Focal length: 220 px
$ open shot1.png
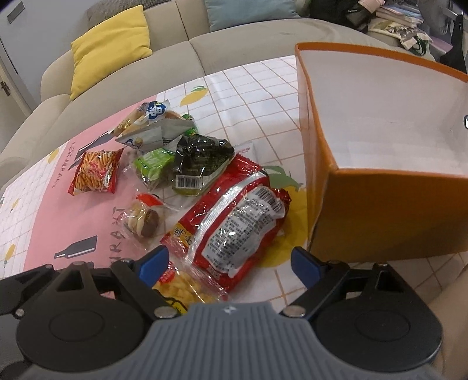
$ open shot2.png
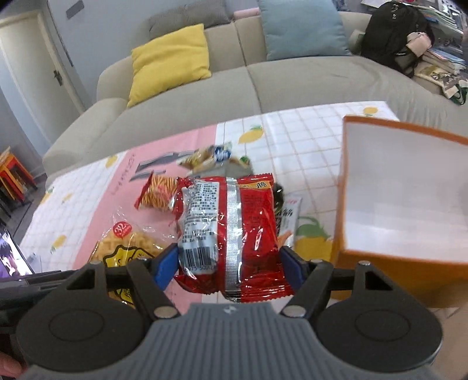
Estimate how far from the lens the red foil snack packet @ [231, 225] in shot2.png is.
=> approximately 12.9 cm
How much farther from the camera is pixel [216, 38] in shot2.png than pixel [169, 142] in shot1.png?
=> 68.0 cm
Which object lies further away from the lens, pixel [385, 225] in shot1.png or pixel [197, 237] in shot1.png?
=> pixel [197, 237] in shot1.png
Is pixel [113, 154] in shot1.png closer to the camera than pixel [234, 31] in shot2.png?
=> yes
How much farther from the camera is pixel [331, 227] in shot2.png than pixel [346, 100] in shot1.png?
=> 4.0 cm
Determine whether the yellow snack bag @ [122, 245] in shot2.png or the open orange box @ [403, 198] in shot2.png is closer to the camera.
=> the yellow snack bag
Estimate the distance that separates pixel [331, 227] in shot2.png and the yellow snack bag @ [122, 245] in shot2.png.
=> approximately 25.8 cm
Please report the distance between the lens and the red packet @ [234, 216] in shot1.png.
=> approximately 18.0 cm
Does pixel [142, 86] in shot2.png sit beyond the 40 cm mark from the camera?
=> yes
